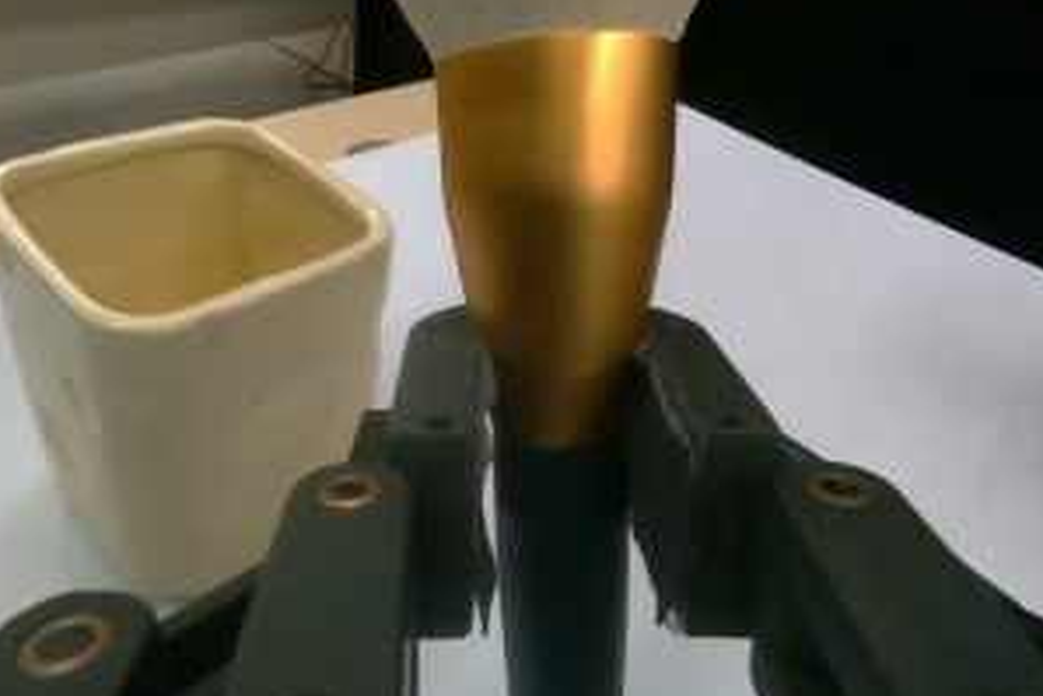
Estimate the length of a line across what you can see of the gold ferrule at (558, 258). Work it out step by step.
True size ≈ 4.0 cm
Endpoints: (558, 36), (558, 442)
Apparent size = 442 − 36 = 406 px
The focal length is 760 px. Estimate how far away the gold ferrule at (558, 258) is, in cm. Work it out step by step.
Distance from the camera = focal length × true size ÷ apparent size = 760 × 4.0 ÷ 406 = 7.5 cm
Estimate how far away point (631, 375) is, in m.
0.08
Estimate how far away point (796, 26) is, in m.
1.02
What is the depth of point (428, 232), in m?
0.40
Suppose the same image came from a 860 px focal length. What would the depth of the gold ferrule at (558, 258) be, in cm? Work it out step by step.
Distance from the camera = focal length × true size ÷ apparent size = 860 × 4.0 ÷ 406 = 8.5 cm
